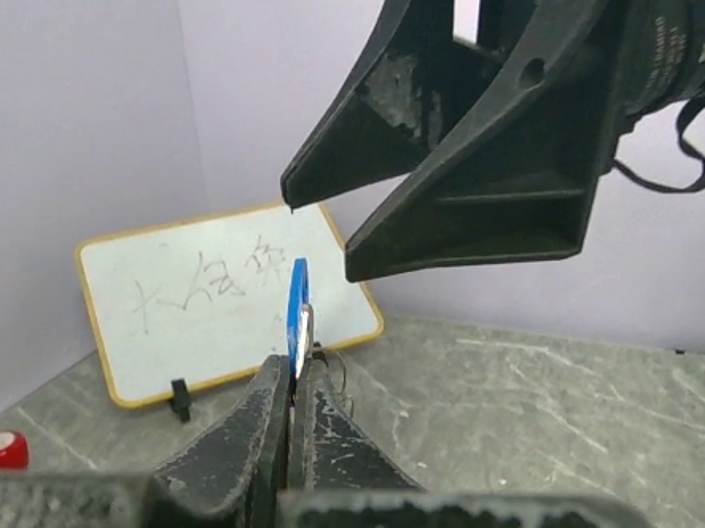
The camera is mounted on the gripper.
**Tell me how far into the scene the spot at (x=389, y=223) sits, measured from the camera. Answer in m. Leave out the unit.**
0.195

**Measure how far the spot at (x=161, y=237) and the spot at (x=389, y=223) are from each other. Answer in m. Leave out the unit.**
0.562

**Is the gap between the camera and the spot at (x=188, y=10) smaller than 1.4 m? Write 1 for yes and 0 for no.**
1

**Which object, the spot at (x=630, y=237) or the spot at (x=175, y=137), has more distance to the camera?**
spot at (x=175, y=137)

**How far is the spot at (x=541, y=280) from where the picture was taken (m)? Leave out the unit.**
0.762

